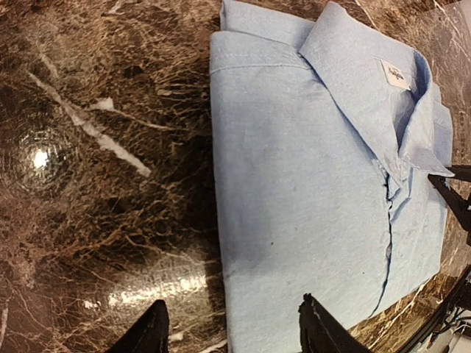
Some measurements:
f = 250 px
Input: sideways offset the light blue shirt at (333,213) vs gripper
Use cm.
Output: My estimate is 5.9 cm right.
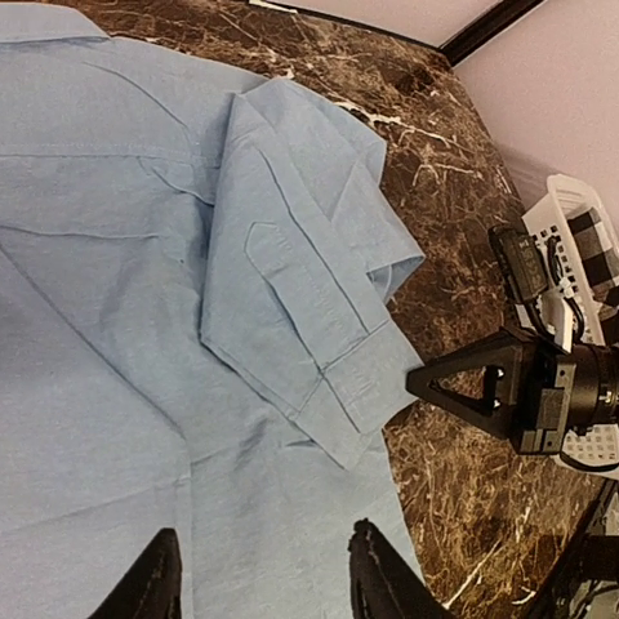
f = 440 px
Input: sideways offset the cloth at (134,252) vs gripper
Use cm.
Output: My estimate is 7.3 cm left.
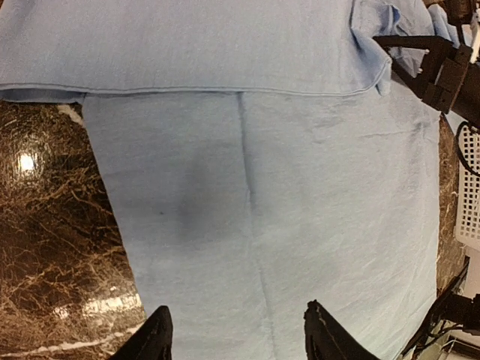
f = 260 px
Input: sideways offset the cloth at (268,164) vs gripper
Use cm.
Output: My estimate is 2.1 cm right.
